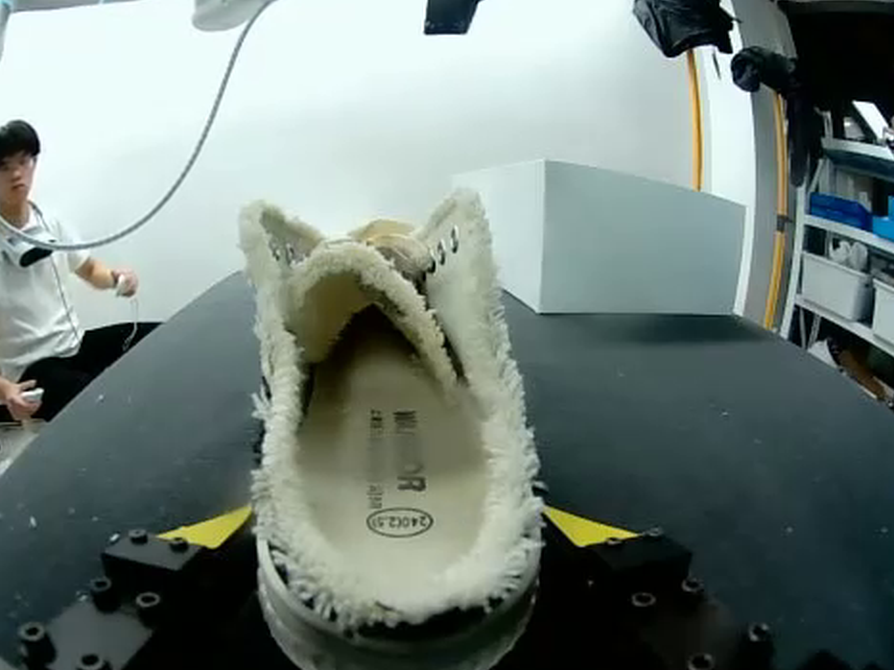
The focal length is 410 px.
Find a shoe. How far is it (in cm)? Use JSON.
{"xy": [399, 511], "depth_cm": 10.4}
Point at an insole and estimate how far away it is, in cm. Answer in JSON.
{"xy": [390, 463], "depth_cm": 12.2}
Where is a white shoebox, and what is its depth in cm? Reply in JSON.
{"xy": [591, 240], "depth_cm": 32.7}
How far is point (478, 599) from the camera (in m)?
0.062
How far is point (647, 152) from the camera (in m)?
1.006
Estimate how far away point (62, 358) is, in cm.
86.0
